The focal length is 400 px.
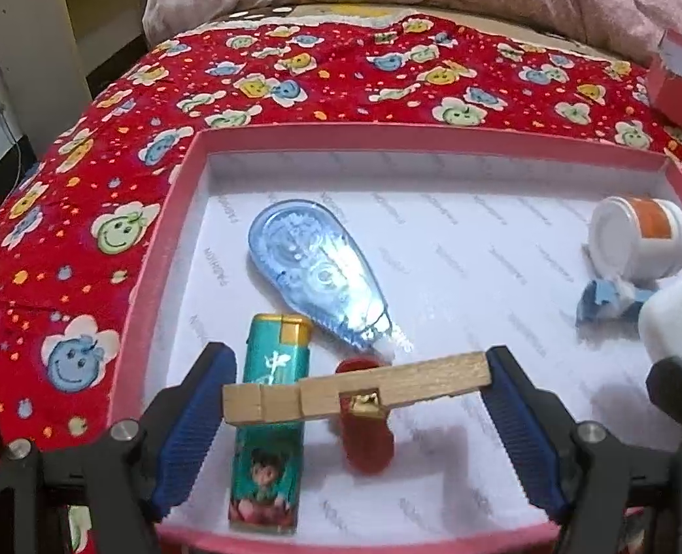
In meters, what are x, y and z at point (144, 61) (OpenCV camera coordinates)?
(-0.240, -0.252, 0.388)

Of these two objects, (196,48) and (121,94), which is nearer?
(121,94)

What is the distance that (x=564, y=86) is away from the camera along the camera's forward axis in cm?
32.5

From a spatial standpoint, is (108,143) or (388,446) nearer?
(388,446)

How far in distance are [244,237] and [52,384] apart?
11.5cm

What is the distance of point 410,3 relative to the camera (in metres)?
0.530

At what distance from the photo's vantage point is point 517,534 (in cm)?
9.6

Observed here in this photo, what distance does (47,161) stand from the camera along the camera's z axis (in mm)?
257

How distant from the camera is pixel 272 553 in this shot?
90mm

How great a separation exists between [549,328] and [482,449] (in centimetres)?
6.2

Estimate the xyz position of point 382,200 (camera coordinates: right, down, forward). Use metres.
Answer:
(0.021, -0.038, 0.197)

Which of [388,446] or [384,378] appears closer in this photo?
[384,378]

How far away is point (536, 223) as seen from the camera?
19.0cm

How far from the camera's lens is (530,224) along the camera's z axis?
0.621 feet

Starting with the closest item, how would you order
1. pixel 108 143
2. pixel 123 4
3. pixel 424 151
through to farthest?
pixel 424 151 → pixel 108 143 → pixel 123 4

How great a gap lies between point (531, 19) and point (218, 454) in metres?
0.721

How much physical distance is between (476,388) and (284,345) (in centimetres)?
7.0

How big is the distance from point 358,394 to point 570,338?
10.6 cm

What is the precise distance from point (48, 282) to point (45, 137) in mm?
1329

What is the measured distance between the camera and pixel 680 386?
0.093 meters

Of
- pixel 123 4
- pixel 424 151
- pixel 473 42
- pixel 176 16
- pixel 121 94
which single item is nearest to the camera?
pixel 424 151

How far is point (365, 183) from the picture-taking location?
0.201m

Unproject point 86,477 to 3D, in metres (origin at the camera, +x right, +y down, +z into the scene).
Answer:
(-0.050, 0.041, 0.060)
